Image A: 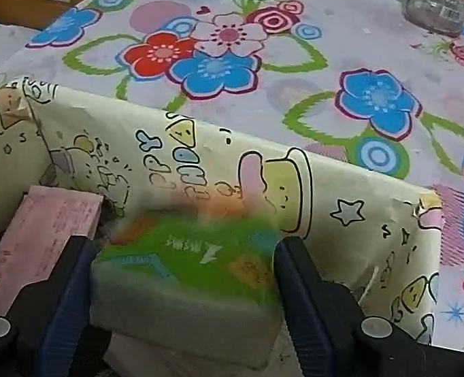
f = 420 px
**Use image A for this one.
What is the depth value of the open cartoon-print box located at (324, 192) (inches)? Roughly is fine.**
about 6 inches

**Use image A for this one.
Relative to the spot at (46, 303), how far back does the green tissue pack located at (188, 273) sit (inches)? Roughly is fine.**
about 1 inch

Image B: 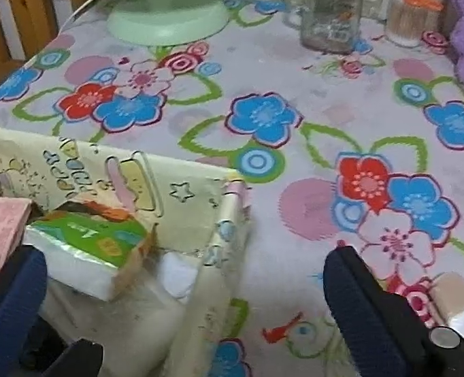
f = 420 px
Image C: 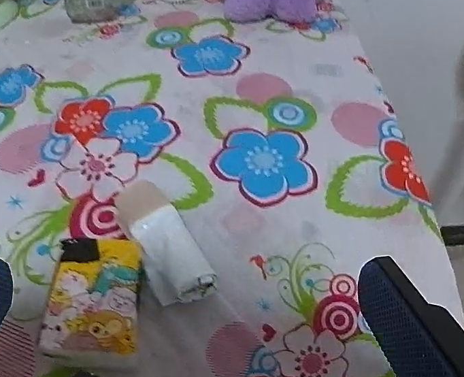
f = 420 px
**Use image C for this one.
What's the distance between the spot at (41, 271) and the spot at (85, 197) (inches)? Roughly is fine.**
about 3 inches

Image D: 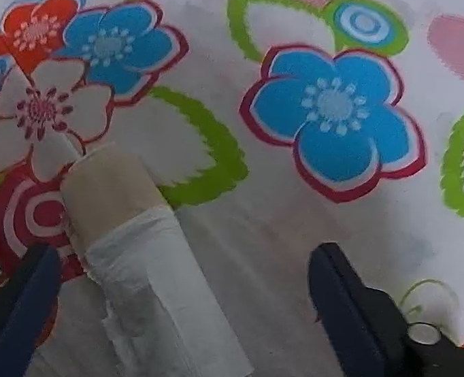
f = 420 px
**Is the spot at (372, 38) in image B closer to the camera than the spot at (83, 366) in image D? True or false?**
false

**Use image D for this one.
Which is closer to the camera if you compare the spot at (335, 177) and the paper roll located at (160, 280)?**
the paper roll located at (160, 280)

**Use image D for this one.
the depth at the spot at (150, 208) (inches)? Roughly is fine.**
about 5 inches

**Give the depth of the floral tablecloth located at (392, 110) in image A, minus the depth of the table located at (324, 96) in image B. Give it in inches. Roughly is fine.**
-5 inches

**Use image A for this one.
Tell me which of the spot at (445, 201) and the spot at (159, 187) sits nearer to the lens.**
the spot at (159, 187)

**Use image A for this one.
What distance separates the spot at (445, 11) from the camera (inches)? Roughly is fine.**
about 15 inches

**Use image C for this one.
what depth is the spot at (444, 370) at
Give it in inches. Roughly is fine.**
about 3 inches

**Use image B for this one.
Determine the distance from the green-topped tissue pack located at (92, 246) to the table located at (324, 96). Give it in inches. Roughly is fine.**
about 13 inches

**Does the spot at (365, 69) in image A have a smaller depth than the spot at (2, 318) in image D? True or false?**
false

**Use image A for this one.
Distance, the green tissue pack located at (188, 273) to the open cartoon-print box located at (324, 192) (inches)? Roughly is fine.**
about 3 inches

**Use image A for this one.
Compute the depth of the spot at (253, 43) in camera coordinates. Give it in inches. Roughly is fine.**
about 14 inches

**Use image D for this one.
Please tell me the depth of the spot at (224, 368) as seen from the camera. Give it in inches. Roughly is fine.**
about 4 inches

